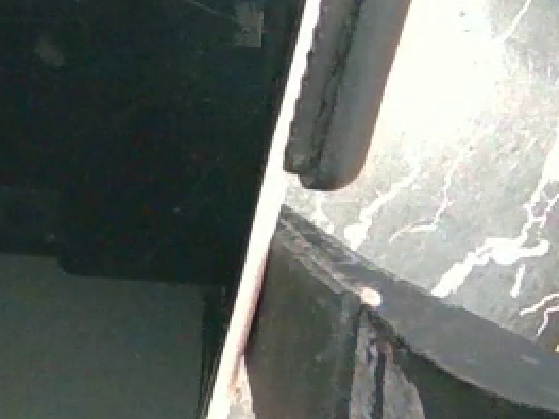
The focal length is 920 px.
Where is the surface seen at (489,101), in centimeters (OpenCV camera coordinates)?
(7.5, -4.1, 36.7)

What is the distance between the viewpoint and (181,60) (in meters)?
0.108

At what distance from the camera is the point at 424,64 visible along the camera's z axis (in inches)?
14.15

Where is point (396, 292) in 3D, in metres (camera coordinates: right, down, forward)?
(0.012, 0.009, 0.108)

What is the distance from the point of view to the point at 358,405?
0.320 ft

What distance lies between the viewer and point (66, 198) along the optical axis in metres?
0.116

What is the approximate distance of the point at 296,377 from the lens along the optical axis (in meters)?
0.117

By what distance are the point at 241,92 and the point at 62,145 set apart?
0.074 ft

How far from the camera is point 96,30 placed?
10.5 cm

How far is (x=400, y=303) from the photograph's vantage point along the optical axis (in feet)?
0.344

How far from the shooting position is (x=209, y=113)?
112 millimetres

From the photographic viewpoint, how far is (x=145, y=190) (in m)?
0.117

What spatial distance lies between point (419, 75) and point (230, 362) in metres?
0.241

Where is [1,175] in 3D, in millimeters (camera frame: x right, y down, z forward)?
(-35, -4, 113)

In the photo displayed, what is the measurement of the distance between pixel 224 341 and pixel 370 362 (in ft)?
0.141

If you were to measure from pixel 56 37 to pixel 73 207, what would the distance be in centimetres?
2.4

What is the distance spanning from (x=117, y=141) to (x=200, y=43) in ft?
0.053

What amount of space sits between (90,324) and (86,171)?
24 millimetres
